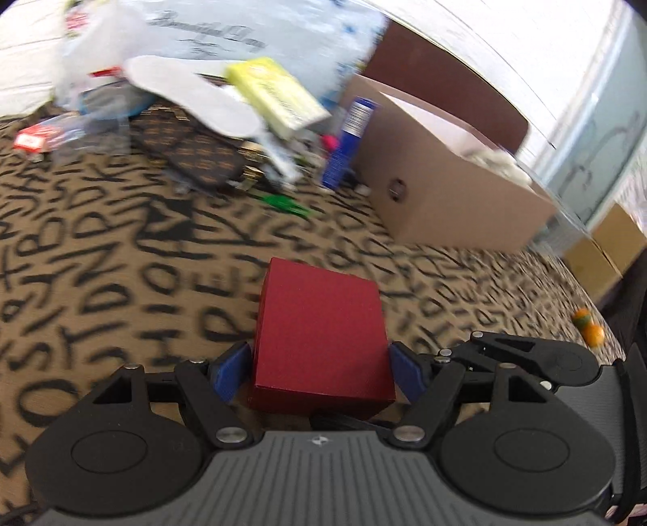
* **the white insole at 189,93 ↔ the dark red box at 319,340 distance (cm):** 28
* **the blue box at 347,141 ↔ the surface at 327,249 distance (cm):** 13
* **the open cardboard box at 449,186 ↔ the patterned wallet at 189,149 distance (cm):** 25
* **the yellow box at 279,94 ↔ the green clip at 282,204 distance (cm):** 14
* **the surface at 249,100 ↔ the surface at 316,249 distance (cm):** 19
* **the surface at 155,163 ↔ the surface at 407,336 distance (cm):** 27
